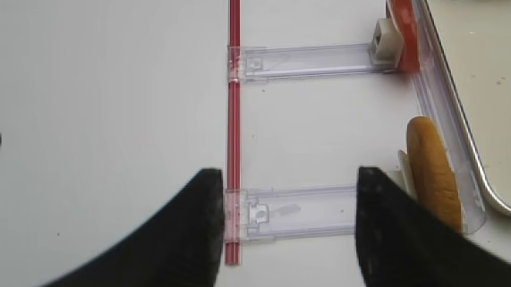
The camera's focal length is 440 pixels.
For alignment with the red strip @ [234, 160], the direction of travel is left.
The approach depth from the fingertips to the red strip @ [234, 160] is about 0.21 m.
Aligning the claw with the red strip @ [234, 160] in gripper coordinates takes 0.04 m to the left and 0.11 m down.
